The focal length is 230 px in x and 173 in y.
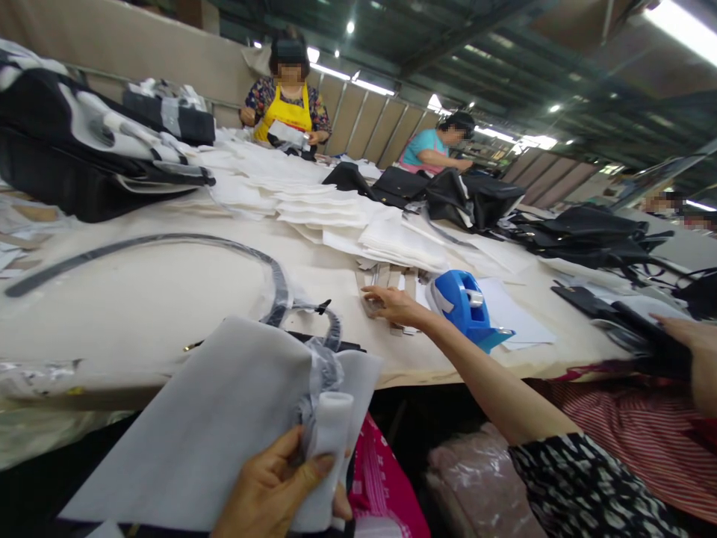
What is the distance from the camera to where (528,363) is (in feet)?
1.653

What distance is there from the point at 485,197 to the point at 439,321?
0.872m

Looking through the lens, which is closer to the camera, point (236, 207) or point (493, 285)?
point (236, 207)

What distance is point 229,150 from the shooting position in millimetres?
895

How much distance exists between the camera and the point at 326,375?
25.6 cm

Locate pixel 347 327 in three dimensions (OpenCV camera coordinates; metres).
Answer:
(-0.020, 0.138, 0.418)

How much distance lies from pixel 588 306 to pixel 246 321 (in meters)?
1.020

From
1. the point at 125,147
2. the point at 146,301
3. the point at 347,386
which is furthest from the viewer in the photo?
the point at 125,147

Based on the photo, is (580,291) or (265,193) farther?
(580,291)

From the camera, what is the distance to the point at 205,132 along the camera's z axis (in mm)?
832

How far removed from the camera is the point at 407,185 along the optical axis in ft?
3.780

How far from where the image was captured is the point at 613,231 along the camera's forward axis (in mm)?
1131

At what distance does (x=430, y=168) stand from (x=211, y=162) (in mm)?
1509

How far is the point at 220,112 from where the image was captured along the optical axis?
1835 millimetres

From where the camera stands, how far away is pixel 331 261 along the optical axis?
571mm

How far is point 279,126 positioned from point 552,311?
1588 millimetres

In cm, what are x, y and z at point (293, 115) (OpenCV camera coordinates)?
(-36.6, -114.1, 127.4)

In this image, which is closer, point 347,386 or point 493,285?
point 347,386

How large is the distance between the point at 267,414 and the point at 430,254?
0.512m

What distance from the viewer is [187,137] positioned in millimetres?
814

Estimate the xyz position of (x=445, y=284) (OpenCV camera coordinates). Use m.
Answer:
(0.192, 0.044, 0.531)

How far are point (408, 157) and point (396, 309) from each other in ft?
5.922

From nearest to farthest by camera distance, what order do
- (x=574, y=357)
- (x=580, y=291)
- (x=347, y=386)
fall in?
(x=347, y=386) → (x=574, y=357) → (x=580, y=291)
